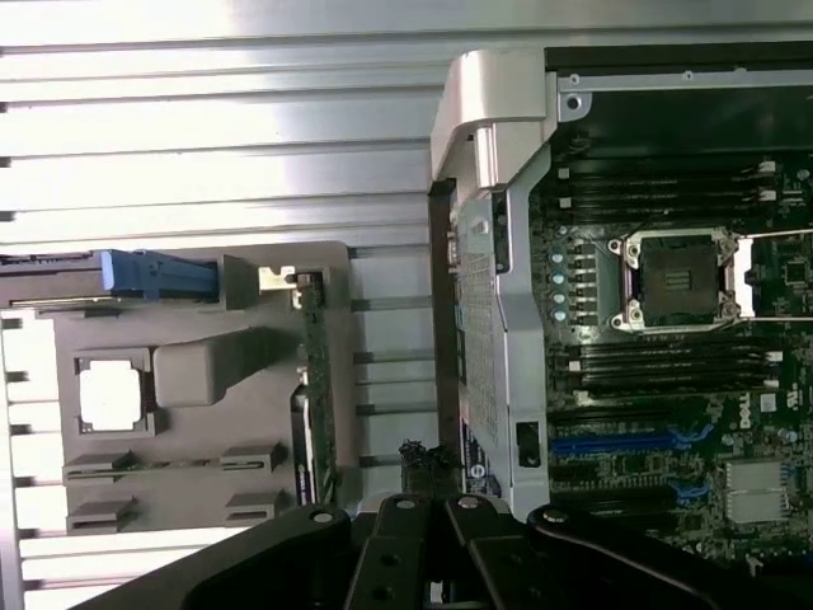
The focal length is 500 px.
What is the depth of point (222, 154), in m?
0.37
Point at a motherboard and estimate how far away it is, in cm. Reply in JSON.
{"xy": [670, 261], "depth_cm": 36.3}
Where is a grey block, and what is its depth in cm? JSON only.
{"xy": [196, 371], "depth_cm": 23.2}
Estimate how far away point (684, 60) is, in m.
0.21
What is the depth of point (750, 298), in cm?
35.4
